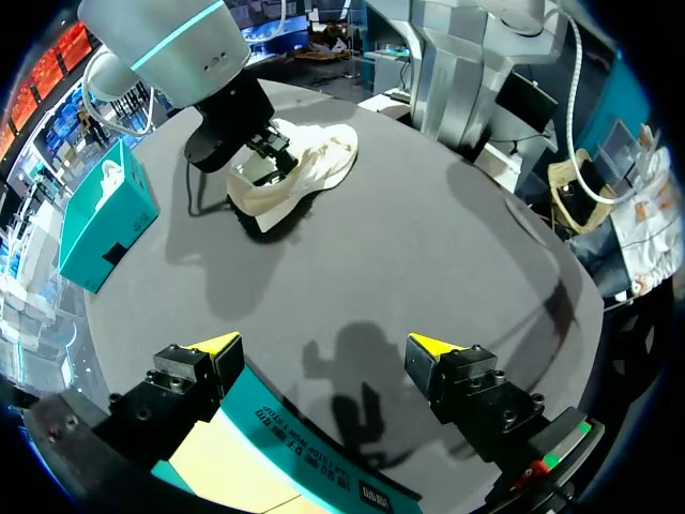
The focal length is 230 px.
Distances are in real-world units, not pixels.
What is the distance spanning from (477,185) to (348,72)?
301.8 centimetres

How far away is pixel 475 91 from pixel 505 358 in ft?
2.603

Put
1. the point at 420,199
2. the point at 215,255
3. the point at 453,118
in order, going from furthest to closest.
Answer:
the point at 453,118
the point at 420,199
the point at 215,255

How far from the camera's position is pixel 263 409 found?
9.43 inches

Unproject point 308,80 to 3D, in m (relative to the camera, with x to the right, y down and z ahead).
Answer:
(-0.311, -2.197, 2.224)

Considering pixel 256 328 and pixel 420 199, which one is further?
pixel 420 199

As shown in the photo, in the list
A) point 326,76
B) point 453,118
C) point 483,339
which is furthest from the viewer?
point 326,76

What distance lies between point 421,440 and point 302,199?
449 mm

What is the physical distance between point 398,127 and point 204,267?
21.41 inches

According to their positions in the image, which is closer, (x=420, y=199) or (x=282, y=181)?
(x=282, y=181)

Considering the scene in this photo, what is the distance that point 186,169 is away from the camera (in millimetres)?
481

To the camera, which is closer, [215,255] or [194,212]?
[215,255]

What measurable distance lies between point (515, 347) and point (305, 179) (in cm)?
46.2

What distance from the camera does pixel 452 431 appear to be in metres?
0.223

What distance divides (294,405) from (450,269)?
31.4 cm

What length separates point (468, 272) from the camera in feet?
1.083

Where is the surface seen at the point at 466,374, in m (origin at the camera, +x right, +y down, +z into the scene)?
(0.048, 0.043, 0.064)

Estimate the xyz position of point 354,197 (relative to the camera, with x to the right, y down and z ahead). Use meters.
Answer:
(0.039, -0.105, 0.403)

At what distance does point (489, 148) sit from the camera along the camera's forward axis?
793mm

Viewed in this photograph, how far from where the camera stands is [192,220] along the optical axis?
40.4 centimetres

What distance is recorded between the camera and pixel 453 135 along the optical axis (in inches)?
27.81

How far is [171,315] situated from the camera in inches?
12.55

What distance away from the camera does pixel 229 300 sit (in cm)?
33.0
